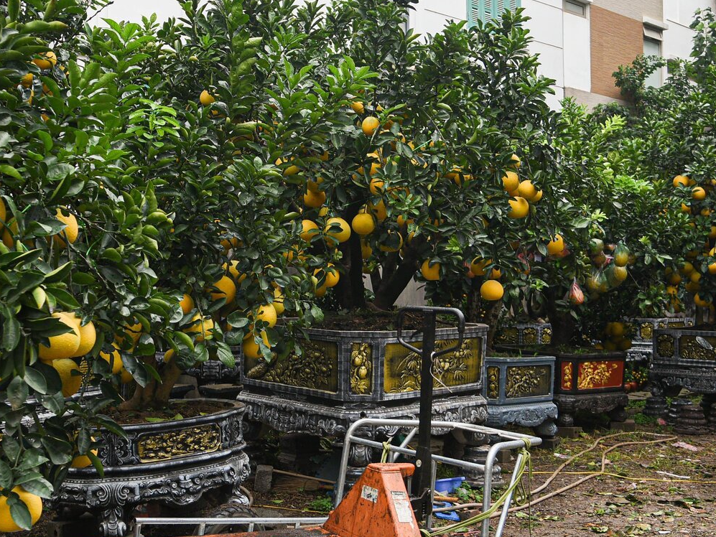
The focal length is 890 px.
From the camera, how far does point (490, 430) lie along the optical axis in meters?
4.96

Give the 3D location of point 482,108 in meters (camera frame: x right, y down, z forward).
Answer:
(1.09, -1.41, 7.83)

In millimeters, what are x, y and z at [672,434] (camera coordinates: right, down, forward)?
(3408, 1793, 10043)

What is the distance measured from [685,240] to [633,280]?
782mm

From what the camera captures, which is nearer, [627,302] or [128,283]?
[128,283]

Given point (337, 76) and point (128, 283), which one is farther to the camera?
point (337, 76)

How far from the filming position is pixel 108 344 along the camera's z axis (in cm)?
346

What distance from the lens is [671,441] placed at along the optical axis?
9627mm

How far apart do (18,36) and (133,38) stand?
207 centimetres

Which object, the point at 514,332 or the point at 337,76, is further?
the point at 514,332

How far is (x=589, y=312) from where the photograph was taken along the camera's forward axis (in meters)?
10.7

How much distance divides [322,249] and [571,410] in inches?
152

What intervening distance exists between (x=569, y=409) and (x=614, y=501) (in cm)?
231

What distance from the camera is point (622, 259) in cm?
911

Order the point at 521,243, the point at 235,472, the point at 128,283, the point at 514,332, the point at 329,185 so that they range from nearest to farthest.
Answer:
the point at 128,283 < the point at 235,472 < the point at 329,185 < the point at 521,243 < the point at 514,332

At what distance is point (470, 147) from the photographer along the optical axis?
720 centimetres

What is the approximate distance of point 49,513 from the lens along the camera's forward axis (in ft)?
17.5

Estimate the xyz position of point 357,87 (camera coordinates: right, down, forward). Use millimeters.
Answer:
(-6, -1252, 6128)

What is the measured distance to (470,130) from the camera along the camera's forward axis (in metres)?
7.24

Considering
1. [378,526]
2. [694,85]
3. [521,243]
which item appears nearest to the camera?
[378,526]

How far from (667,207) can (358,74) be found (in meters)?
5.81

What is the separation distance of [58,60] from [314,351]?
119 inches

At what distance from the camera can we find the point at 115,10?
9262mm
